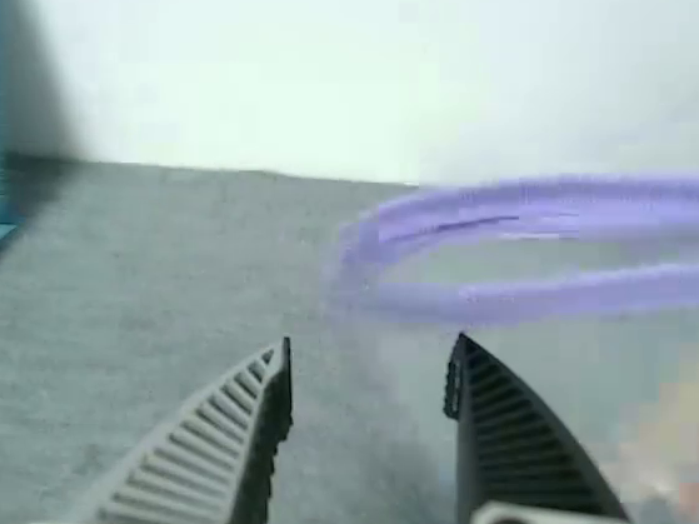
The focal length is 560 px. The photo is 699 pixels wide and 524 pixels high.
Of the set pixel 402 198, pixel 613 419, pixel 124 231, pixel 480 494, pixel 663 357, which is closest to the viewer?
pixel 480 494

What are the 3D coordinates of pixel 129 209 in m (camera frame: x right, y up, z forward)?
(-0.192, 0.046, 0.489)

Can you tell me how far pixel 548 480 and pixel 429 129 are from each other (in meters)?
0.45

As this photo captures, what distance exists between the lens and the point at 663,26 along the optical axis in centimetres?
44.0

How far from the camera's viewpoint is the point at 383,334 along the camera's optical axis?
405 mm

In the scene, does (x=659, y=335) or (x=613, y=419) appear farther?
(x=659, y=335)

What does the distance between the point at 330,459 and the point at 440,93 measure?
1.020 ft

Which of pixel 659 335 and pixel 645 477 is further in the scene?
pixel 659 335

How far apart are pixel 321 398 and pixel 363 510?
75 mm

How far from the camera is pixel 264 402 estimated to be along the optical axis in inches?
4.22

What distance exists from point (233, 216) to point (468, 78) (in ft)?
0.75

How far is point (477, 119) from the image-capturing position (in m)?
0.50

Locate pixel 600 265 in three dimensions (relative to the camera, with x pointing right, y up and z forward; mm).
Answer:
(207, -3, 472)

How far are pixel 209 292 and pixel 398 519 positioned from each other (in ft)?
0.69

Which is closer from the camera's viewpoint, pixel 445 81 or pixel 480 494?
pixel 480 494

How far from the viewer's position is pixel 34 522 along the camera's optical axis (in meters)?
0.30

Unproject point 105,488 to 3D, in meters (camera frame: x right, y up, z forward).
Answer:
(-0.036, -0.034, 0.083)

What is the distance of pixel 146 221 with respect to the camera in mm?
478

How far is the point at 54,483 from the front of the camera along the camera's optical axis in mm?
314

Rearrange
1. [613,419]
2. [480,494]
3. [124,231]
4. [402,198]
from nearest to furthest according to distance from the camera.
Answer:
[480,494], [613,419], [124,231], [402,198]

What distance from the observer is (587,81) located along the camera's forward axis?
0.47 meters

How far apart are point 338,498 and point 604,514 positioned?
263mm

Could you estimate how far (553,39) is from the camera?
449mm
